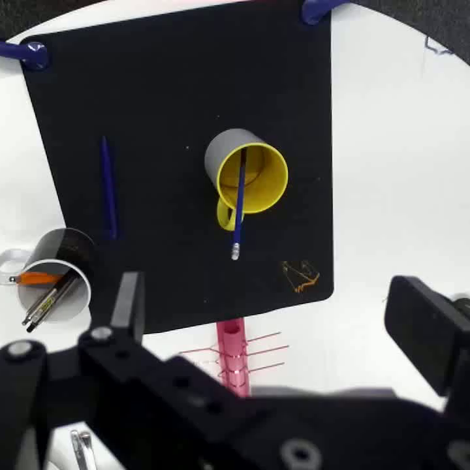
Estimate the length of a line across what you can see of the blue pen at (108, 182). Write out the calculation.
Physical size ≈ 13.9 cm
Edge pixels: (104, 136), (113, 240)
Size in the image = √((113 − 104)² + (240 − 136)²) = 104 px
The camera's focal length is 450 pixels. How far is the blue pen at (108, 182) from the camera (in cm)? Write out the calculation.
Distance = focal length × physical size ÷ size in the image = 450 × 13.9 ÷ 104 = 60.1 cm
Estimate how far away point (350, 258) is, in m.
0.67
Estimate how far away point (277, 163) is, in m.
0.52
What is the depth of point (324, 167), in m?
0.60
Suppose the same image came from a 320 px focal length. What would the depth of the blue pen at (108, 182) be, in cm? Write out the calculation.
Distance = focal length × physical size ÷ size in the image = 320 × 13.9 ÷ 104 = 42.8 cm
